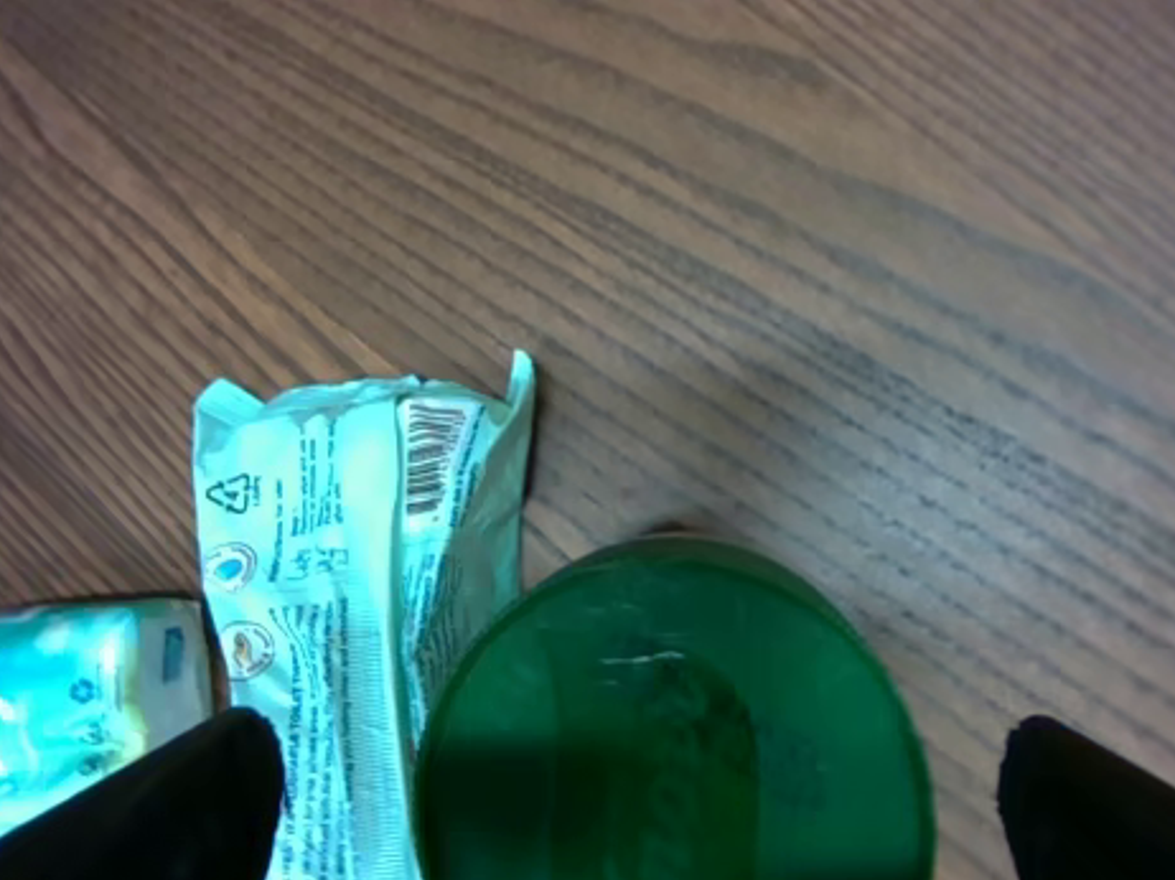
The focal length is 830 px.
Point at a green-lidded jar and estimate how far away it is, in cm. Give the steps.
Location: (672, 764)
Endpoints: (431, 723), (909, 723)
Size in the image = 909 - 431 = 478 px
True size ~ 6.0 cm
Depth = focal length * true size / size in the image = 830 * 6.0 / 478 = 10.4 cm
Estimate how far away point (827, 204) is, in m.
0.189
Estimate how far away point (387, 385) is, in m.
0.190
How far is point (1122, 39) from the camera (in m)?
0.185
